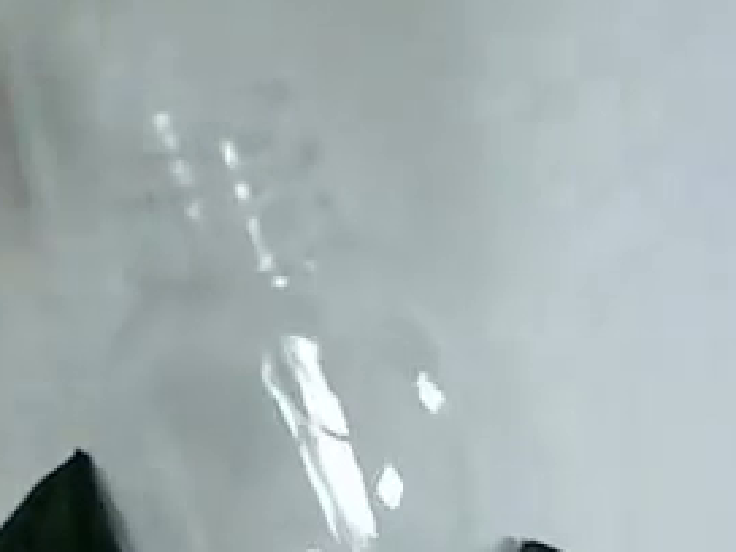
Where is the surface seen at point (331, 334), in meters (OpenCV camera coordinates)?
(-0.004, 0.007, 0.151)

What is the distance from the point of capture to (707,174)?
15.6cm

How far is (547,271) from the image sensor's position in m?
0.155

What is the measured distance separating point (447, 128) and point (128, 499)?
0.061 metres

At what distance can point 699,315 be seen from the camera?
6.34 inches

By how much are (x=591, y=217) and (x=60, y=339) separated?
67mm

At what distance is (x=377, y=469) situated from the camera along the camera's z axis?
157 mm

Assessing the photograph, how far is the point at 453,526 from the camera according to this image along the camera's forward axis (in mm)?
163

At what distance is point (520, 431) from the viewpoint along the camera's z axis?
16.2 cm

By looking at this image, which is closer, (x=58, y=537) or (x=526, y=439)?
(x=58, y=537)

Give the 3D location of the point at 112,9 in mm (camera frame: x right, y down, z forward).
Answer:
(-28, -29, 138)

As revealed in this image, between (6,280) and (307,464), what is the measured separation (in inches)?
1.71

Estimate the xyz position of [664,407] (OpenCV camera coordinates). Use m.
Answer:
(0.039, 0.018, 0.165)

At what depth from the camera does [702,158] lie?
0.508 feet

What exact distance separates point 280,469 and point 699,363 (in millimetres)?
57

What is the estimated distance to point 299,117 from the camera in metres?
0.144

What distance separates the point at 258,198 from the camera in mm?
145

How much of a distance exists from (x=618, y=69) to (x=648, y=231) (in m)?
0.020

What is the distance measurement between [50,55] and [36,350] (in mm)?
35
